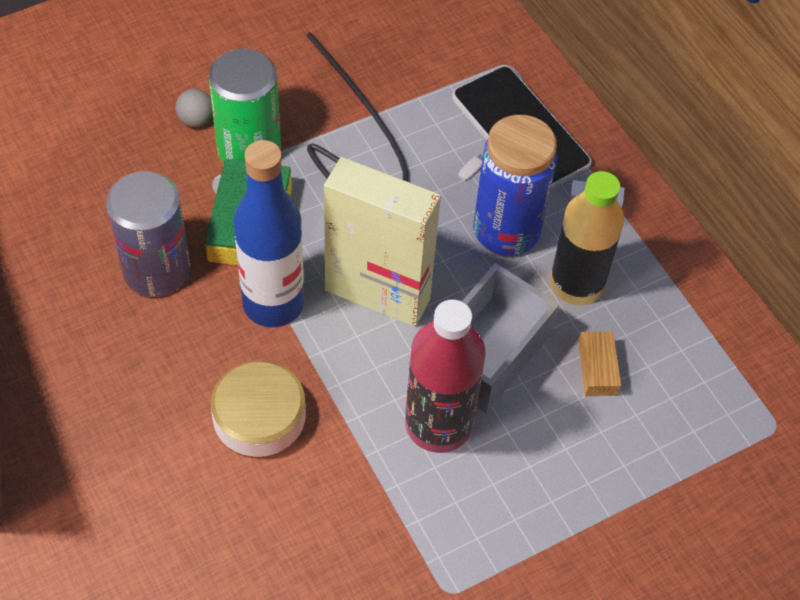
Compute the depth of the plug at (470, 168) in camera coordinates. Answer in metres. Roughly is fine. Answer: Approximately 1.5m
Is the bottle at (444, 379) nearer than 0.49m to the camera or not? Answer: No
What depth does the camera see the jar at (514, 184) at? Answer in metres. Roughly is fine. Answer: Approximately 1.3m
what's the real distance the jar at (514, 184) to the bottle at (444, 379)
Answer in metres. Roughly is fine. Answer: Approximately 0.2m
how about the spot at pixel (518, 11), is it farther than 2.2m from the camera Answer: No
